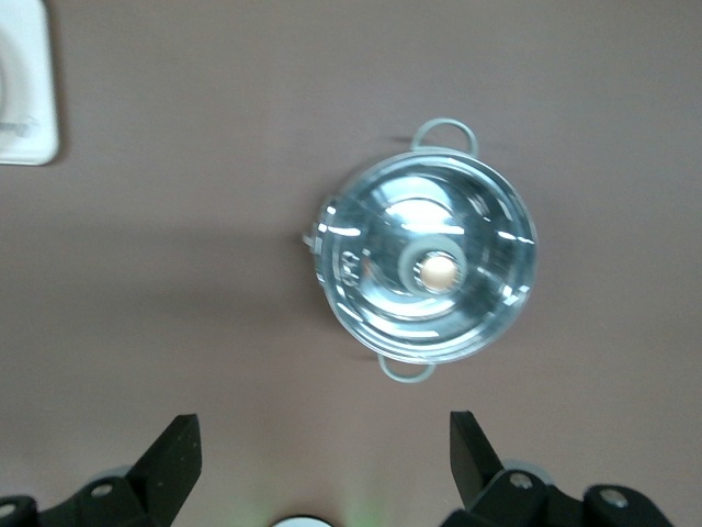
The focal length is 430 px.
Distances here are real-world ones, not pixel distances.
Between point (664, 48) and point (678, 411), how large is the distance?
0.528 meters

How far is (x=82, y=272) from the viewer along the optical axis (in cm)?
59.7

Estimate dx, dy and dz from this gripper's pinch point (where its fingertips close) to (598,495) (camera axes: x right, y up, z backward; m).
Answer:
(0.067, 0.007, 0.067)

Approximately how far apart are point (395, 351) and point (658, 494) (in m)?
0.552

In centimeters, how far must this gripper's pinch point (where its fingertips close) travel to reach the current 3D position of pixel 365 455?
54.8

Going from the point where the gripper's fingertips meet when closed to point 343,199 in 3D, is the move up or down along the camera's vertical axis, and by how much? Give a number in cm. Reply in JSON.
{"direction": "up", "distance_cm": 13.5}

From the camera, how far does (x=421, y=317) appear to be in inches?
21.33

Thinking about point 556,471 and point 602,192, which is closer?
point 602,192

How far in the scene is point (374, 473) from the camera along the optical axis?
665 mm

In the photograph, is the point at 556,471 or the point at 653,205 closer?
the point at 653,205

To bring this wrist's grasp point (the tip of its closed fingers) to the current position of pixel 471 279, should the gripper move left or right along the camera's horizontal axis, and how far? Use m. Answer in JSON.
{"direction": "right", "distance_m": 0.164}

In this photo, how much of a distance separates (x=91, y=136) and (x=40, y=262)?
0.195 meters

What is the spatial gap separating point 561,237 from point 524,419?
28.5cm

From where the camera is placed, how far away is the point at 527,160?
572 mm

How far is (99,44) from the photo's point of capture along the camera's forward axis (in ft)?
1.760

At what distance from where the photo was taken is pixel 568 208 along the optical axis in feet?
1.924

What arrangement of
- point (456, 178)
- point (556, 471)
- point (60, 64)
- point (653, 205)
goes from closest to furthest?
point (456, 178)
point (60, 64)
point (653, 205)
point (556, 471)

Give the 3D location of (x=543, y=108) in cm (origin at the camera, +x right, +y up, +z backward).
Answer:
(25.1, 20.8, -55.9)

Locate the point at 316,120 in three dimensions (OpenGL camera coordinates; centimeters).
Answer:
(-4.9, 19.1, -55.9)

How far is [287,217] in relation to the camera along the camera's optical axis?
1.917 feet

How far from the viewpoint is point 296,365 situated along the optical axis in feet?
2.058

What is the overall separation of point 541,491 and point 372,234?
461 millimetres

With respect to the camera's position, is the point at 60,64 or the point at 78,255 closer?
the point at 60,64

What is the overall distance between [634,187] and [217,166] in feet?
1.877

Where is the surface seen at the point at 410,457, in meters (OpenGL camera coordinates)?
(0.089, -0.300, -0.660)

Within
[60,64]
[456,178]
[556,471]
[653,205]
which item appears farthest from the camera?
[556,471]

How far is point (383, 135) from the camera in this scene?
0.563 m
